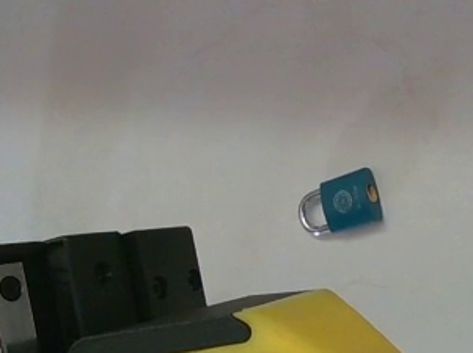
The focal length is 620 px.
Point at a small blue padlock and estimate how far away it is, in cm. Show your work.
Position in the image: (349, 196)
Edges: (332, 180), (345, 228)
Apparent size = sqrt((345 - 332)**2 + (228 - 180)**2) = 50 px
Physical size ~ 2.3 cm
Distance from the camera = focal length * physical size / apparent size = 620 * 2.3 / 50 = 28.5 cm
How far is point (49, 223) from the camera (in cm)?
43.6
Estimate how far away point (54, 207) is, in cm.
43.1
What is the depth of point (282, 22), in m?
0.299
